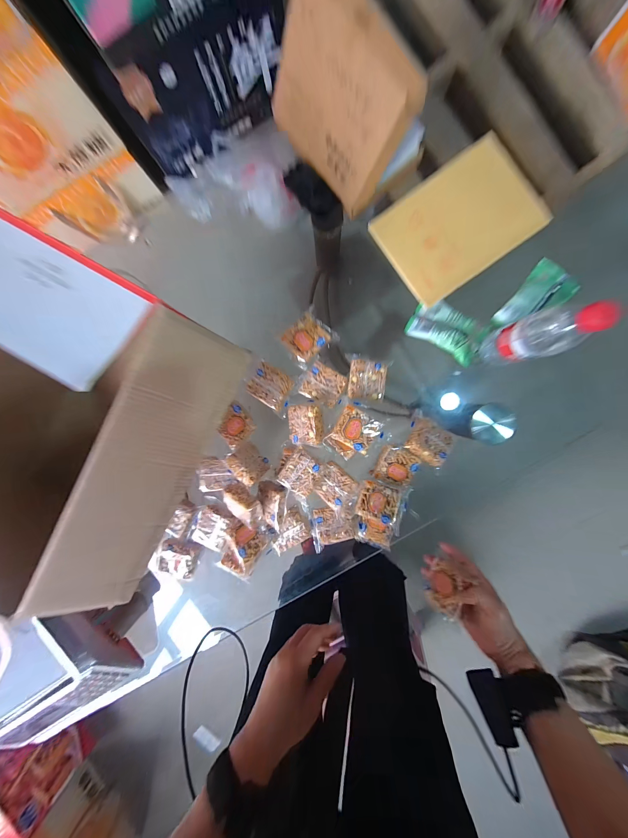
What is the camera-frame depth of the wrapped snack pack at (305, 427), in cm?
51.3
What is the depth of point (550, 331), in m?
0.381
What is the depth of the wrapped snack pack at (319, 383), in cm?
51.6
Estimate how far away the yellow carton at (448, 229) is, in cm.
50.9
